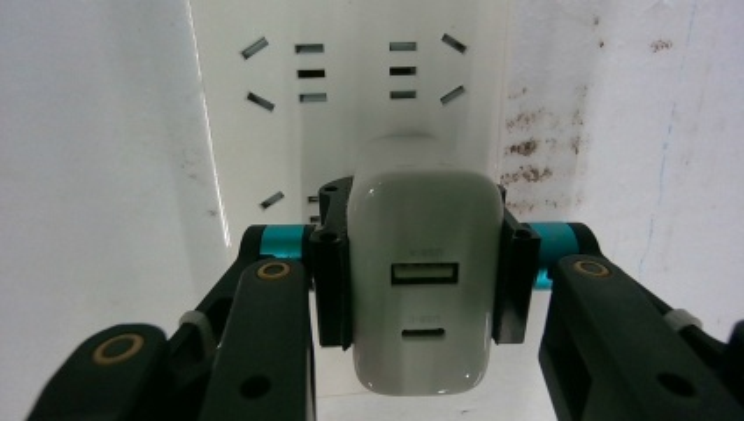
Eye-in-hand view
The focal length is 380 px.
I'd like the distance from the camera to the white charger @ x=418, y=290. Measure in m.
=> 0.08 metres
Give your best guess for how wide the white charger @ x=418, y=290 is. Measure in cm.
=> 3 centimetres
